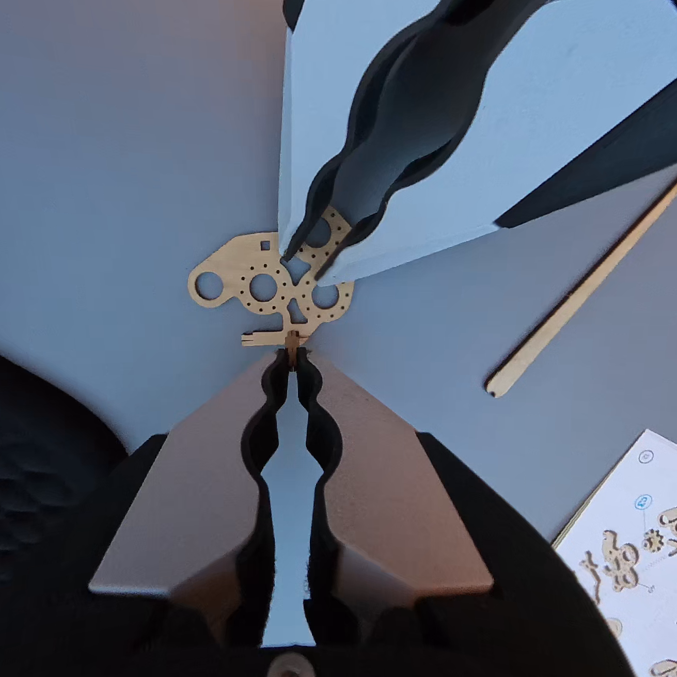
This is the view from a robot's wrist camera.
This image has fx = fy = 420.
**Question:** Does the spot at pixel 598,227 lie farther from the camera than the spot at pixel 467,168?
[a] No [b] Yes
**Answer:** b

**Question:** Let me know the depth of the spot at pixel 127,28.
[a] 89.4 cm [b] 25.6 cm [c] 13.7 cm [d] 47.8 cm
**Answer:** c

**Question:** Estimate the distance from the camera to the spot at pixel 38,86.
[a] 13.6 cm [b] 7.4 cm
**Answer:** a

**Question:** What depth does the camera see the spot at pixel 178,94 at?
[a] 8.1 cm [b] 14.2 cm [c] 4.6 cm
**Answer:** b

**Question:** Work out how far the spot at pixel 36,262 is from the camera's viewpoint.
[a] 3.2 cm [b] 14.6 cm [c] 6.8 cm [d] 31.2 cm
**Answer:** b

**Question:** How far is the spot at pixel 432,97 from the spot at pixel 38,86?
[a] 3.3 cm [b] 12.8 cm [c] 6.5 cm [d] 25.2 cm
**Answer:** b

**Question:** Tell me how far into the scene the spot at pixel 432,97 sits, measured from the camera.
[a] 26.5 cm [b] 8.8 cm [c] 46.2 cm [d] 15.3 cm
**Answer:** d

